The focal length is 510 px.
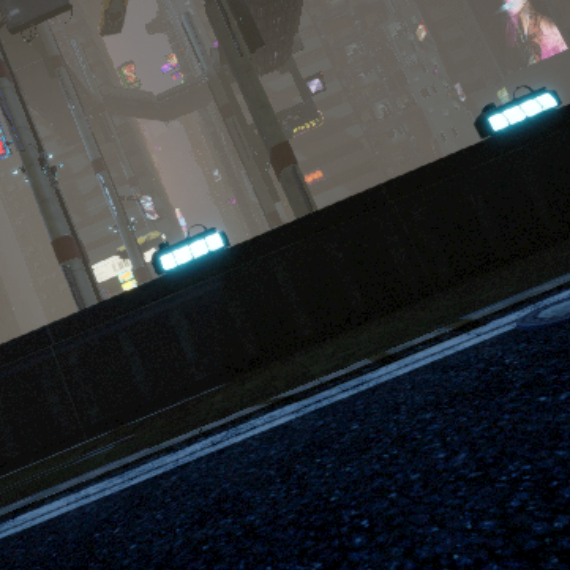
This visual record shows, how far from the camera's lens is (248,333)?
808cm

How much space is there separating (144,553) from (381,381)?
2.24 metres

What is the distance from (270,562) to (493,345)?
2.54 metres

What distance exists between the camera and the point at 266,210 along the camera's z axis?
3749 cm

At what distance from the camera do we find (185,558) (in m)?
2.22

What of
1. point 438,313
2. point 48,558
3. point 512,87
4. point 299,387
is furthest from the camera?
point 512,87

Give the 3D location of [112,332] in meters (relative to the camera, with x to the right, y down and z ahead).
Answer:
(-2.82, 0.76, 7.93)

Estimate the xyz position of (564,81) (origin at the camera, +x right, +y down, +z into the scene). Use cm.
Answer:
(3281, -2449, 6446)

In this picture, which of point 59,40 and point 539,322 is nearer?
point 539,322

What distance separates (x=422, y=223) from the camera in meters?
8.35

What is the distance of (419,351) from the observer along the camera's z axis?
481 cm

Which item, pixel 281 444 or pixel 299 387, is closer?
pixel 281 444

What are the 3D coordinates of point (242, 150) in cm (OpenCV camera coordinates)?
(-336, -1013, 3752)

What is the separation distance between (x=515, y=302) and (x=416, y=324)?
139 cm

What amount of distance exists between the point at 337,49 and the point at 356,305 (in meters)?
62.3

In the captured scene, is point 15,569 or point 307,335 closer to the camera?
point 15,569

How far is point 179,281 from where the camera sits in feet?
26.9

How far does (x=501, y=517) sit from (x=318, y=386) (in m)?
3.19

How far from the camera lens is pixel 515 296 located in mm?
5494

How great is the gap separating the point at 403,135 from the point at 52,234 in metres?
52.5

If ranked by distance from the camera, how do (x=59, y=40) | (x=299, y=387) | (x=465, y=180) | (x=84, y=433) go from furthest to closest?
(x=59, y=40), (x=465, y=180), (x=84, y=433), (x=299, y=387)

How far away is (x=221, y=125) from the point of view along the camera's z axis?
6114 cm

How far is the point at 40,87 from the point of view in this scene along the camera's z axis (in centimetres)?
4629
